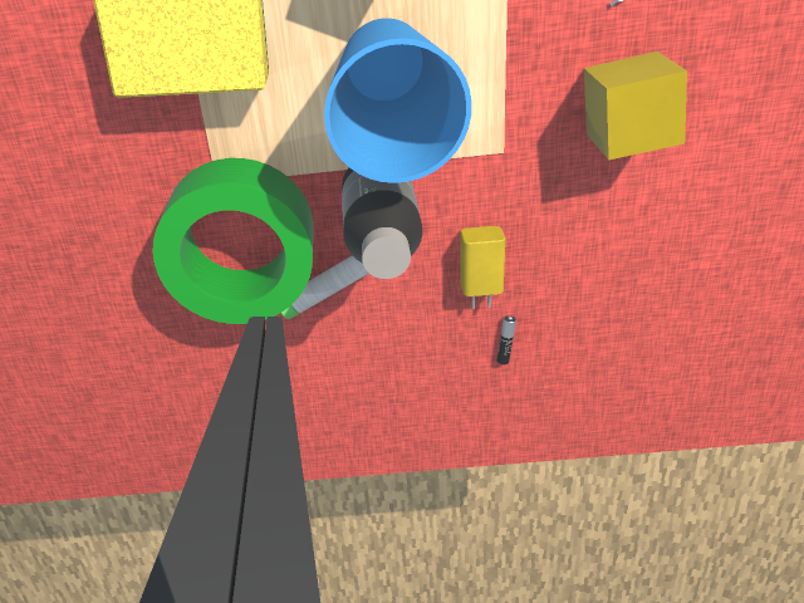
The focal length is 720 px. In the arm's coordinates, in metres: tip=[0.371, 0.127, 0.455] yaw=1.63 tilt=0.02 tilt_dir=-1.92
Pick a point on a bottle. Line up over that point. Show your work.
Bottle: pixel (380, 224)
Going straight down, the gripper lands at: (306, 9)
Error right in the image ~ 0.050 m
Error up in the image ~ -0.109 m
Image right, in the arm's axes = (cos(yaw), sin(yaw)) = (cos(1.63), sin(1.63)) = (-0.059, 0.998)
Image up, in the arm's axes = (-sin(yaw), cos(yaw)) = (-0.998, -0.059)
Move = error right * image right + error up * image up = 0.050 * (-0.059, 0.998) + (-0.109) * (-0.998, -0.059) = (0.106, 0.056) m
New position = tip + move = (0.371, 0.127) + (0.106, 0.056) = (0.477, 0.183) m
Length of the move = sqrt(0.106**2 + 0.056**2) = 0.120 m
Lined up to begin with (within 0.02 m)? 0.120 >= 0.02, so no
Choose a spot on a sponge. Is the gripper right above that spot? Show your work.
Sponge: pixel (184, 45)
Going straight down, the gripper lands at: (306, 9)
Error right in the image ~ -0.076 m
Error up in the image ~ -0.017 m
Image right, in the arm's axes = (cos(yaw), sin(yaw)) = (cos(1.63), sin(1.63)) = (-0.059, 0.998)
Image up, in the arm's axes = (-sin(yaw), cos(yaw)) = (-0.998, -0.059)
Move = error right * image right + error up * image up = -0.076 * (-0.059, 0.998) + (-0.017) * (-0.998, -0.059) = (0.021, -0.075) m
New position = tip + move = (0.371, 0.127) + (0.021, -0.075) = (0.392, 0.052) m
Length of the move = sqrt(0.021**2 + (-0.075)**2) = 0.078 m
Lined up (within 0.02 m)? 0.078 >= 0.02, so no
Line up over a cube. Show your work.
Cube: pixel (636, 104)
Going straight down, the gripper lands at: (306, 9)
Error right in the image ~ 0.210 m
Error up in the image ~ -0.043 m
Image right, in the arm's axes = (cos(yaw), sin(yaw)) = (cos(1.63), sin(1.63)) = (-0.059, 0.998)
Image up, in the arm's axes = (-sin(yaw), cos(yaw)) = (-0.998, -0.059)
Move = error right * image right + error up * image up = 0.210 * (-0.059, 0.998) + (-0.043) * (-0.998, -0.059) = (0.031, 0.212) m
New position = tip + move = (0.371, 0.127) + (0.031, 0.212) = (0.402, 0.339) m
Length of the move = sqrt(0.031**2 + 0.212**2) = 0.214 m
Lined up to begin with (within 0.02 m)? 0.214 >= 0.02, so no
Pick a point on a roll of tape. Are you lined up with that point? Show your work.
Roll of tape: pixel (216, 280)
Going straight down, the gripper lands at: (306, 9)
Error right in the image ~ -0.067 m
Error up in the image ~ -0.194 m
Image right, in the arm's axes = (cos(yaw), sin(yaw)) = (cos(1.63), sin(1.63)) = (-0.059, 0.998)
Image up, in the arm's axes = (-sin(yaw), cos(yaw)) = (-0.998, -0.059)
Move = error right * image right + error up * image up = -0.067 * (-0.059, 0.998) + (-0.194) * (-0.998, -0.059) = (0.198, -0.055) m
New position = tip + move = (0.371, 0.127) + (0.198, -0.055) = (0.569, 0.072) m
Length of the move = sqrt(0.198**2 + (-0.055)**2) = 0.205 m
Lined up (within 0.02 m)? 0.205 >= 0.02, so no
